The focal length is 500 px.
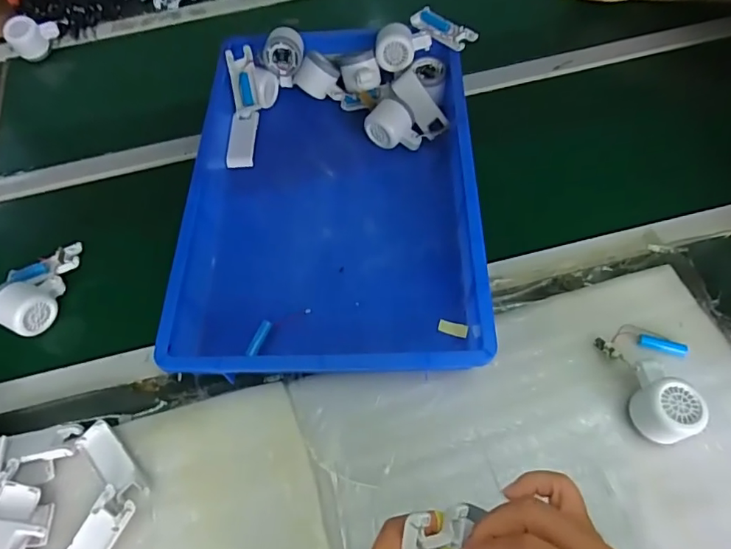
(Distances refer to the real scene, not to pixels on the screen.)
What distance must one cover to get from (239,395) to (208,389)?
3.9 cm

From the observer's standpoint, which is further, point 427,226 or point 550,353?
point 427,226

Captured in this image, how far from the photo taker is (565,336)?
58.2 centimetres

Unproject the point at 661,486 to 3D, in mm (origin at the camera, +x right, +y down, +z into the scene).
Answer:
(299, 214, 509)

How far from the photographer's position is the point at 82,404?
1.927 feet

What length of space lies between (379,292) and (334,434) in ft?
0.594

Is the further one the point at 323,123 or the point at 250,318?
the point at 323,123

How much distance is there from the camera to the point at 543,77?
2.627 ft

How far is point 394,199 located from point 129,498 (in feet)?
1.574

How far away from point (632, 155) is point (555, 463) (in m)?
0.464

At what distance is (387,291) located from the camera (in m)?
0.640

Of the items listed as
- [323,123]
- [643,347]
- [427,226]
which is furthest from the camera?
[323,123]

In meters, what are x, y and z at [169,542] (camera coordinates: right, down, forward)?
(-0.198, 0.271, 0.510)

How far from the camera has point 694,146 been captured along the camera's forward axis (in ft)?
2.295

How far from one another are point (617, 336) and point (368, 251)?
1.030ft

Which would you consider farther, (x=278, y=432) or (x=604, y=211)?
(x=604, y=211)

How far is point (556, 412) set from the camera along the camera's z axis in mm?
545

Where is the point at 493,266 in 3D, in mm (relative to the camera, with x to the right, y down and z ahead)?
(168, -11, 661)

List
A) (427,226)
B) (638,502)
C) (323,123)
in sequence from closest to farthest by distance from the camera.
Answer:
(638,502)
(427,226)
(323,123)

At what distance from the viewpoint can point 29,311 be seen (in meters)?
0.618

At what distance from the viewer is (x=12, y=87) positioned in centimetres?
89.6

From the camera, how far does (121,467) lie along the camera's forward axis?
1.784 feet

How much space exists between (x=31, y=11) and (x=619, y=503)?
121.7 centimetres
